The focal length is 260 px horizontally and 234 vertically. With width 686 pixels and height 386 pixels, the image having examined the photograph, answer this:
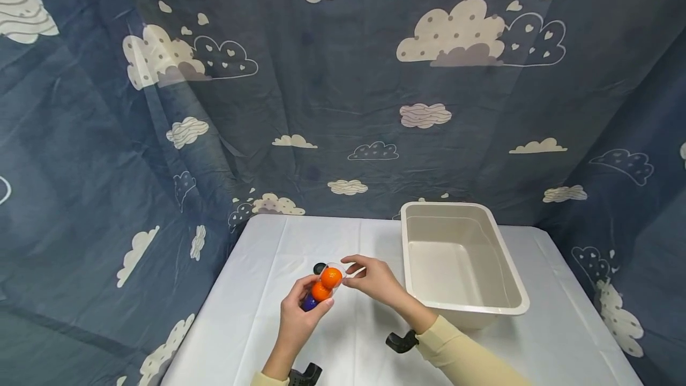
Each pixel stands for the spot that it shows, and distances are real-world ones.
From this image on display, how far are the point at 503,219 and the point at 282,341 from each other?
0.74 m

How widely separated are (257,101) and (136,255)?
0.45 metres

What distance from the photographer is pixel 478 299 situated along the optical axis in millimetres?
649

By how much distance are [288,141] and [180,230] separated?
1.198ft

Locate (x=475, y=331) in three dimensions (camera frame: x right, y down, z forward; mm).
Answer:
(332, 361, 609)

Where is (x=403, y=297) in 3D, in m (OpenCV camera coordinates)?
(0.128, 0.213, 0.476)

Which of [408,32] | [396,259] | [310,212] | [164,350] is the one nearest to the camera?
[408,32]

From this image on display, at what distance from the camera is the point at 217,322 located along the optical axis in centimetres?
65.6

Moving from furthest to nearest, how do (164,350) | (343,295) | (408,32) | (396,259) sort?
(396,259) > (343,295) > (164,350) > (408,32)

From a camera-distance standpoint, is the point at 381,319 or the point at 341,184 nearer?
the point at 381,319

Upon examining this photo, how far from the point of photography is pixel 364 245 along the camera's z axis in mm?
825

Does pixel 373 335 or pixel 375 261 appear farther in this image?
pixel 373 335

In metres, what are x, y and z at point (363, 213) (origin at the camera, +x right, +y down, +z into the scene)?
(0.102, 0.081, 0.898)

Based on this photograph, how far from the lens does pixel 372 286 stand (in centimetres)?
49.9

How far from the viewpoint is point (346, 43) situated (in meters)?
0.52

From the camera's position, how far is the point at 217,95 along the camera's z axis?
24.34 inches

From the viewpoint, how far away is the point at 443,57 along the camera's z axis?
52.9 centimetres

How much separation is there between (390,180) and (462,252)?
1.020 feet

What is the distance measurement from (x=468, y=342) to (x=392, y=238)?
421 mm

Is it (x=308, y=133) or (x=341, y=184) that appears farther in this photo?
(x=341, y=184)

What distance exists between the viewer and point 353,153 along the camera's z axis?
2.340ft

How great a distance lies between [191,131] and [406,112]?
0.54m

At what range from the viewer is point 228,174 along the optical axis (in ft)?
2.62
